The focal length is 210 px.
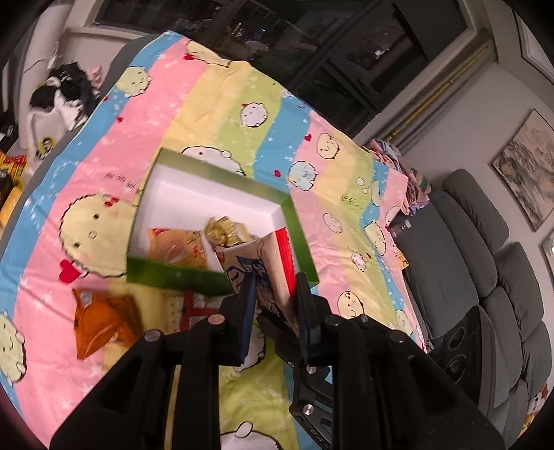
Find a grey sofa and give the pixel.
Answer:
(485, 270)

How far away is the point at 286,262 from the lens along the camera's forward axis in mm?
101

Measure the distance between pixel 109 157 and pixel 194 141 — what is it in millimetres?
222

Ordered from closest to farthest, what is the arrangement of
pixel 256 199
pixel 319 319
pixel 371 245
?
1. pixel 319 319
2. pixel 256 199
3. pixel 371 245

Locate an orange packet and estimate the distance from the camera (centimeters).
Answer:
(173, 242), 25.1 centimeters

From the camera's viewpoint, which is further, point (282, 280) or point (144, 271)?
point (144, 271)

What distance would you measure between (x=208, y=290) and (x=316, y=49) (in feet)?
4.324

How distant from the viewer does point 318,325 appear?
0.075m

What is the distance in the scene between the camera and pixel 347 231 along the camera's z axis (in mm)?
671

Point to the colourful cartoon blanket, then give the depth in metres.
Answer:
[242,87], 0.465 metres

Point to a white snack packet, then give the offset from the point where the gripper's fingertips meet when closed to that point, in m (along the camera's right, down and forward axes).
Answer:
(258,263), offset (-0.010, -0.015, -0.022)

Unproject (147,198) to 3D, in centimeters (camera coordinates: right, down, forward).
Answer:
(-20.9, -4.4, 29.3)

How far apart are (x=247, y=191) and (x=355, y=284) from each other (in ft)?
1.166

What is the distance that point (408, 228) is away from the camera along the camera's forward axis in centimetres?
89.2

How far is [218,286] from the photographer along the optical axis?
0.245 meters

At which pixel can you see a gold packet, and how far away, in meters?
(225, 232), 0.303 meters

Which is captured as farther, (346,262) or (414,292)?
(414,292)

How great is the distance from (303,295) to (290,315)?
0.68 inches

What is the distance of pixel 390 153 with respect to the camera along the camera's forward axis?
87.1 centimetres

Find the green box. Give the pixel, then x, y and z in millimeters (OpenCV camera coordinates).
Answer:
(296, 222), at (35, -8, 398)

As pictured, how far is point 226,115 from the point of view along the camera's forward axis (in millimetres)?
473

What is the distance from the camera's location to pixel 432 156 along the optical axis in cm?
121.0

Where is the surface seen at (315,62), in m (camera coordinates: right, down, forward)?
(0.216, -0.931, 0.933)
